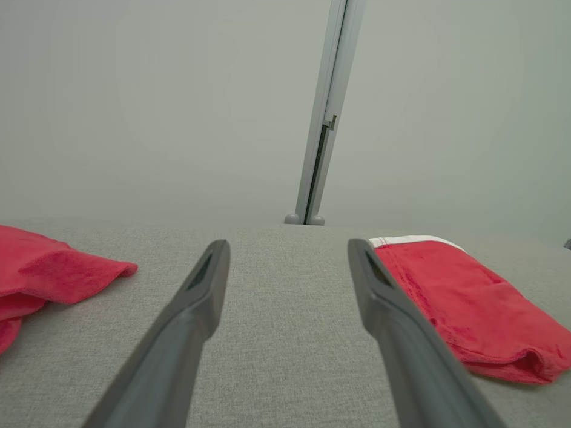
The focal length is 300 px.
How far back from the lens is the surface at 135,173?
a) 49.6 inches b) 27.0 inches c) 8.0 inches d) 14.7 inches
b
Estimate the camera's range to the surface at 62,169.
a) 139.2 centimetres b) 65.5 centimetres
b
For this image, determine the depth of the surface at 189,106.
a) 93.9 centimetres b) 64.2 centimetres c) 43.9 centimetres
b
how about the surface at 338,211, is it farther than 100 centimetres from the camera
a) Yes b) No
b
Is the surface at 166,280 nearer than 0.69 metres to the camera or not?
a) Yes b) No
a
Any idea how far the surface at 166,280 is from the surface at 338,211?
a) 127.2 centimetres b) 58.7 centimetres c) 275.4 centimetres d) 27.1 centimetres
b
